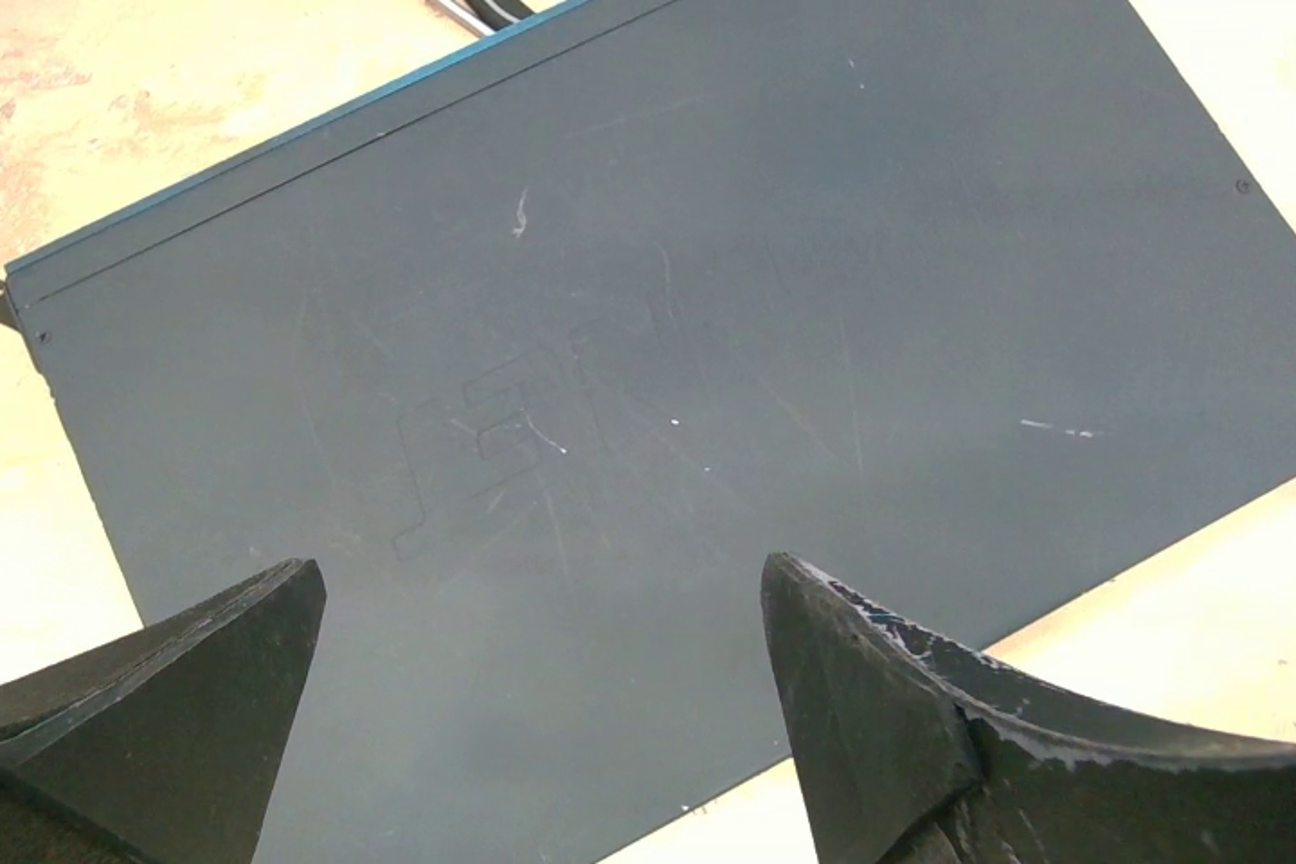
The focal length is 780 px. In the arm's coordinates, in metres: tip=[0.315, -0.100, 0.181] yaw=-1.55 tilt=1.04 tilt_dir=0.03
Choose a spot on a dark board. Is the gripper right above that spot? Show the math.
Dark board: pixel (827, 279)
Spot straight below the gripper: (564, 584)
Offset right in the picture ~ 0.096 m
Offset up in the picture ~ 0.111 m
Picture right, in the arm's axes = (cos(yaw), sin(yaw)) = (cos(-1.55), sin(-1.55)) = (0.021, -1.000)
Picture up, in the arm's axes = (-sin(yaw), cos(yaw)) = (1.000, 0.021)
Move = offset right * picture right + offset up * picture up = 0.096 * (0.021, -1.000) + 0.111 * (1.000, 0.021) = (0.113, -0.094) m
Target = tip + move = (0.315, -0.100) + (0.113, -0.094) = (0.428, -0.194) m
Length of the move = sqrt(0.113**2 + (-0.094)**2) = 0.147 m
Lined up (within 0.02 m)? 0.147 >= 0.02, so no
